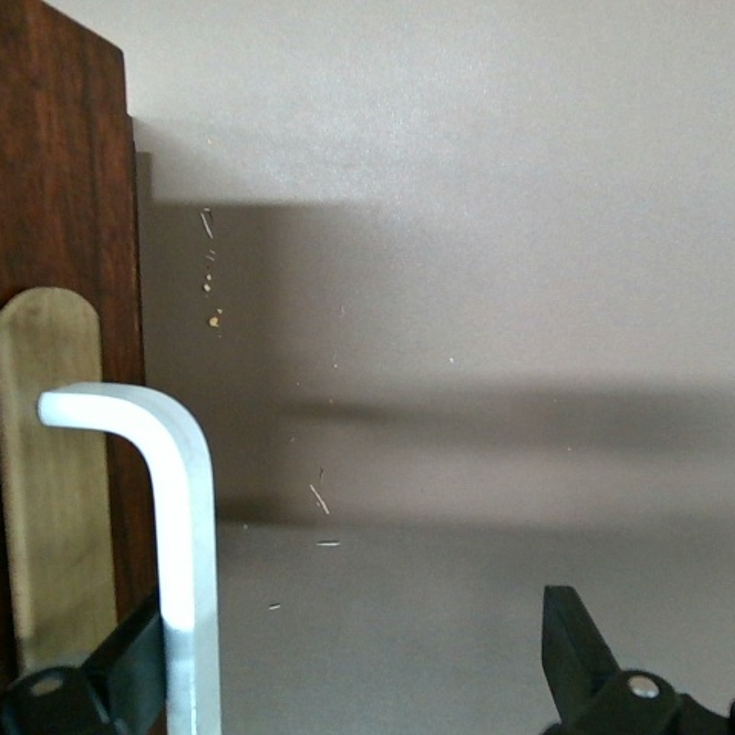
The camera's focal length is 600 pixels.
**Question:** How far laterally do the gripper fingers have to travel to be aligned with the white handle? No need to be exact.
**Answer:** From here, 4 cm to the left.

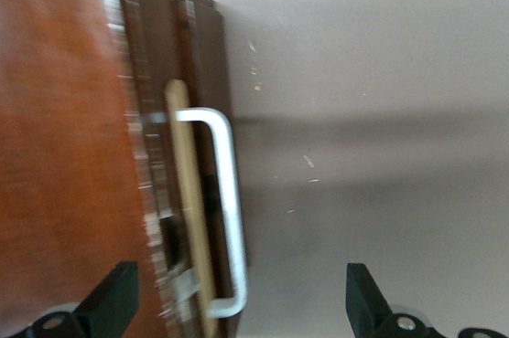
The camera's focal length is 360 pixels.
**Question:** How far laterally do the gripper fingers have to travel to be aligned with the white handle? No need to be exact.
**Answer:** From here, 2 cm to the left.

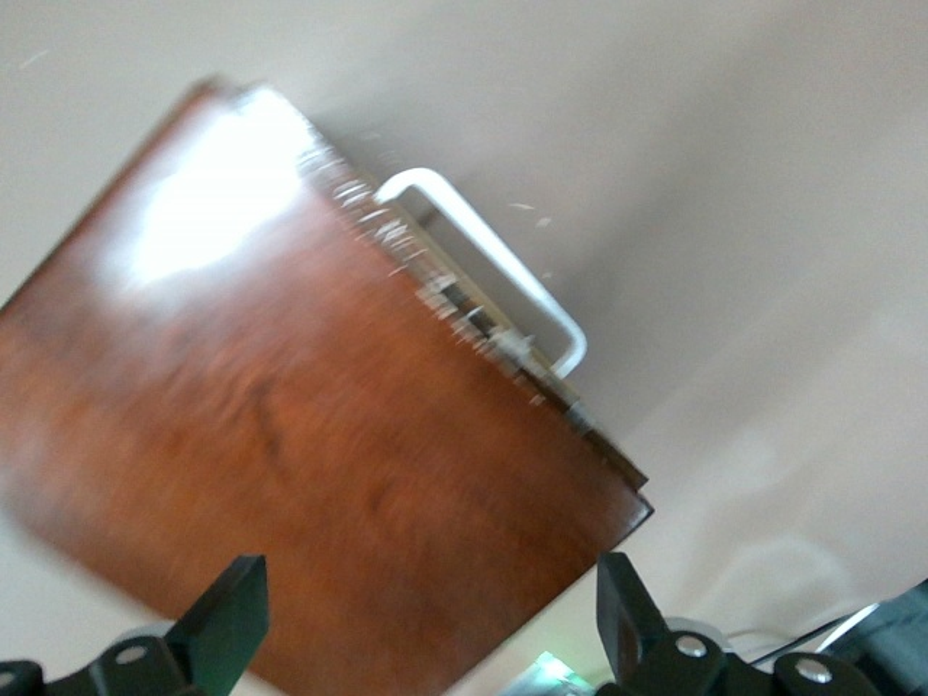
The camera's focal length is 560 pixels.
**Question:** How far laterally do the gripper fingers have to travel to be aligned with the white handle? No need to be exact.
**Answer:** From here, 2 cm to the left.

